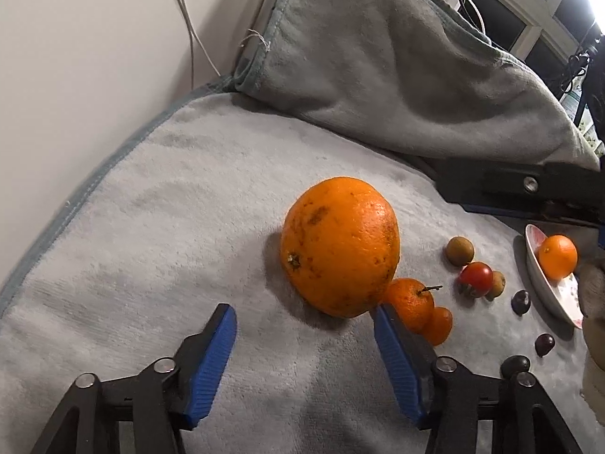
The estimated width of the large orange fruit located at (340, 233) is 6 cm.
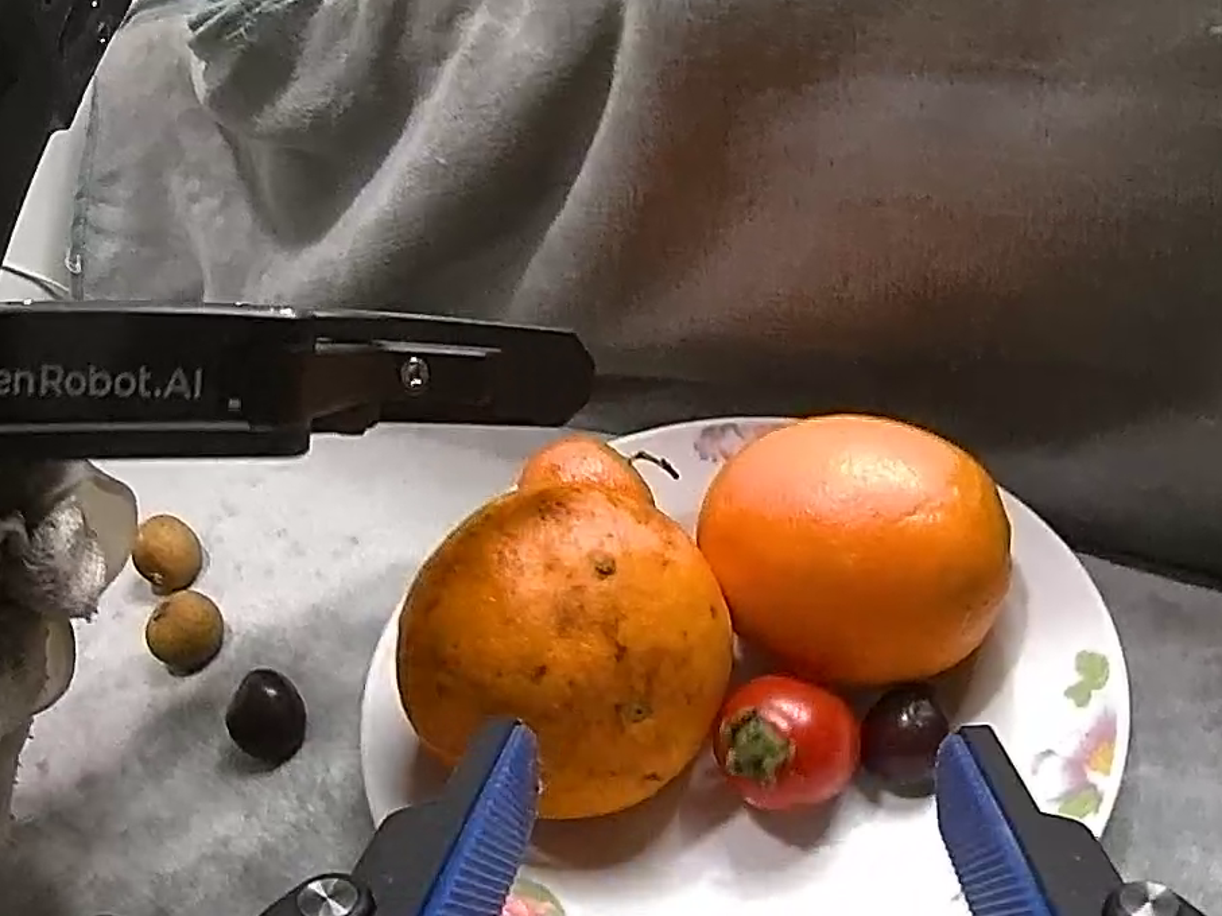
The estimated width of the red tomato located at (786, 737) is 3 cm.
